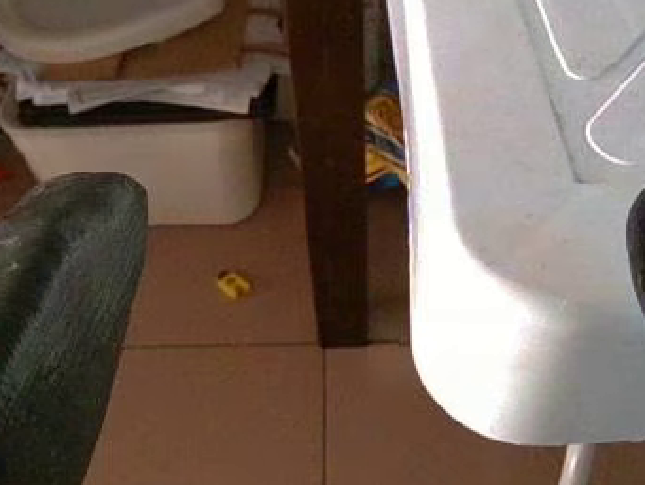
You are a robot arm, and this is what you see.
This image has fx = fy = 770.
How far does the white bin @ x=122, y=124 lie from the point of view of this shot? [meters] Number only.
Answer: 0.923
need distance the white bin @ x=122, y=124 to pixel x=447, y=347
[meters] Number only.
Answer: 0.839
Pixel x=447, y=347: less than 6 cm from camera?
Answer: No
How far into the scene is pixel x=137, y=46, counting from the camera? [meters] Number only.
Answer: 0.920
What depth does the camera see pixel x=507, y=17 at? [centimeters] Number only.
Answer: 18.3
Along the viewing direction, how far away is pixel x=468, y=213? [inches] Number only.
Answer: 5.5
